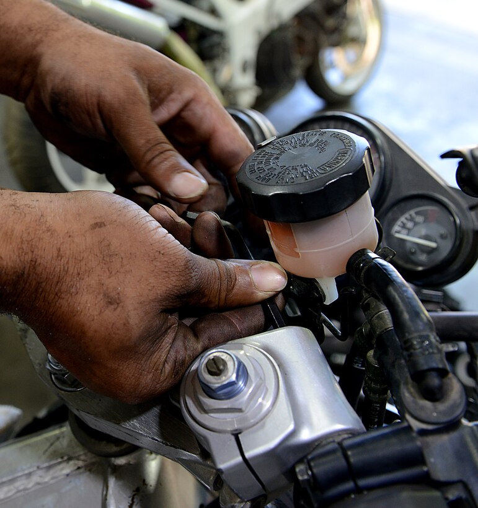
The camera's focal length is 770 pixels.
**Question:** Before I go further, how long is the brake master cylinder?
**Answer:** approx. 7.2 cm

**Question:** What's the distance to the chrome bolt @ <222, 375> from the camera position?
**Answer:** approx. 30.1 cm

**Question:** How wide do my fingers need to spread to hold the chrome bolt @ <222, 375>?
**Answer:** approx. 2.1 cm

